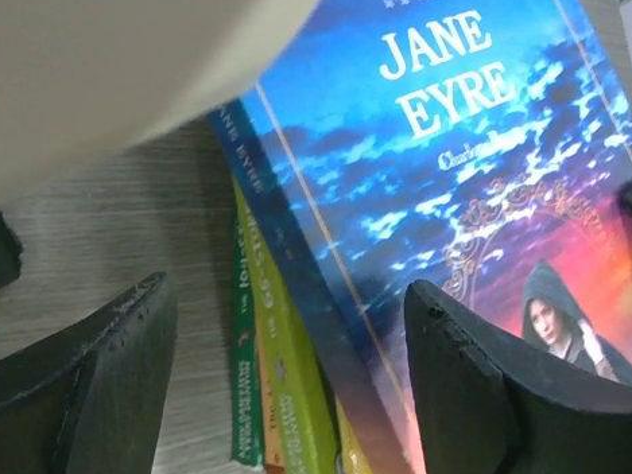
Tell me the distance from the viewpoint to pixel (379, 230). (in centimeters)
Answer:
16.0
Can you see whether pixel (152, 420) or pixel (500, 445) is farther from the camera?
Answer:
pixel (152, 420)
What's the z-distance of pixel (111, 418) from the camera, in centimeters?
Answer:
9.6
From the camera's point of view, which is nearer: pixel (391, 224) or pixel (452, 391)?
Answer:
pixel (452, 391)
Say the depth of pixel (578, 252). (in centimeters)
Answer:
19.4
